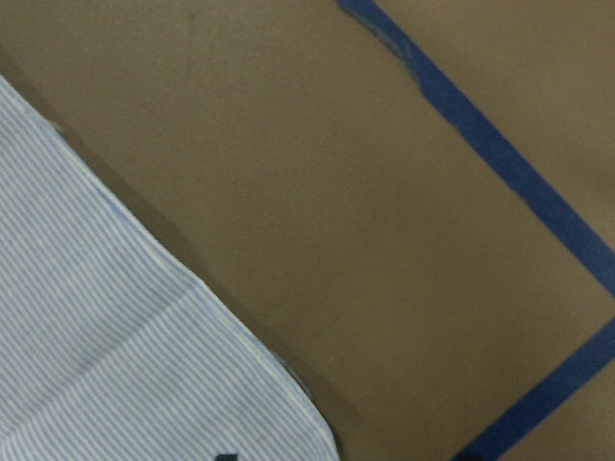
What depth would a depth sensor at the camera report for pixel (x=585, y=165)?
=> It's roughly 14.5 centimeters from the lens.
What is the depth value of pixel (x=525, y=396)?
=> Pixel (x=525, y=396) sits about 14.7 centimeters away.
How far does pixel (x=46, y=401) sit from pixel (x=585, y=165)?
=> 20.3 centimeters or so.
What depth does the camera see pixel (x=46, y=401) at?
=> Around 15.9 centimeters.
